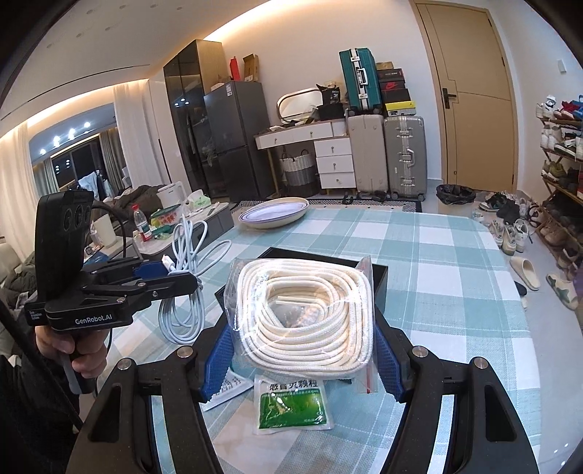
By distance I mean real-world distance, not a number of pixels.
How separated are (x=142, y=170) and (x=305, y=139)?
284.1 cm

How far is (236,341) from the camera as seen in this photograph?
9.8 cm

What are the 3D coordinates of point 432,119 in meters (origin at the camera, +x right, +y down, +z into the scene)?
(1.288, -1.322, 1.659)

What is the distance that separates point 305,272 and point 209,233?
116.3 cm

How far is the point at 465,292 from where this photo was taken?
271mm

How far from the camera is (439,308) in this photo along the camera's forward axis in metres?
0.26

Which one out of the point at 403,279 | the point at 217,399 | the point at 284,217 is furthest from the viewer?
the point at 284,217

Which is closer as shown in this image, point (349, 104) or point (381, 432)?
point (381, 432)

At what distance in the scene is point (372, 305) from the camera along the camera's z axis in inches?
4.00

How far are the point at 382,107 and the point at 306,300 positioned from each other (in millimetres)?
2037

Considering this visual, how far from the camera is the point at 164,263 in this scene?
0.19m

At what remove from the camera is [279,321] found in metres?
0.11

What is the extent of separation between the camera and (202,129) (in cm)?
237.2

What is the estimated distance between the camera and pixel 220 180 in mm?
2713

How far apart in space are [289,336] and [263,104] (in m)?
2.85

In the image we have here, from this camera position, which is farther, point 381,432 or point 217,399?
point 217,399

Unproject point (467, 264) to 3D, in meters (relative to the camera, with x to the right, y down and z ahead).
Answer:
(0.296, 0.021, 0.324)

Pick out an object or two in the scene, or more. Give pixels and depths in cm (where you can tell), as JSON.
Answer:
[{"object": "box", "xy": [379, 281]}, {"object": "green packet", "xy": [292, 405], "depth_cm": 18.3}, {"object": "bagged rope", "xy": [304, 310]}, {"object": "tablecloth", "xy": [437, 255], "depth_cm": 36.4}, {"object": "cable", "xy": [197, 311]}]
